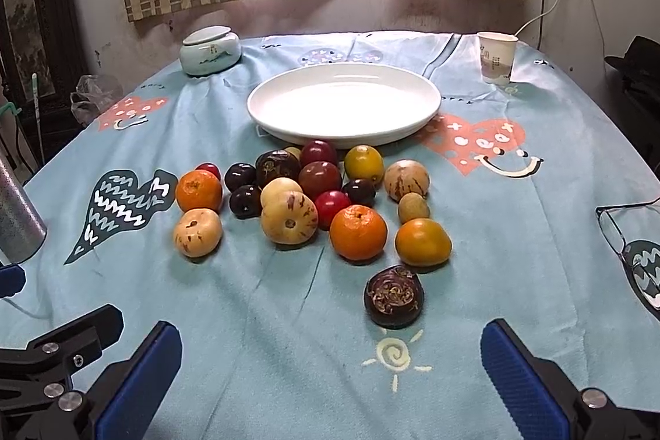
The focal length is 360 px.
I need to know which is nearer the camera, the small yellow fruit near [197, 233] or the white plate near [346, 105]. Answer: small yellow fruit
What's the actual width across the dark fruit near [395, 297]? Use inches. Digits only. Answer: 1.6
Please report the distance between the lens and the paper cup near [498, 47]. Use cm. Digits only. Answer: 48.9
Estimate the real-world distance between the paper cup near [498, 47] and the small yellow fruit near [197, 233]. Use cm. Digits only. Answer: 52.4
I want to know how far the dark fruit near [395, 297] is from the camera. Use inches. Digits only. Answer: 9.1
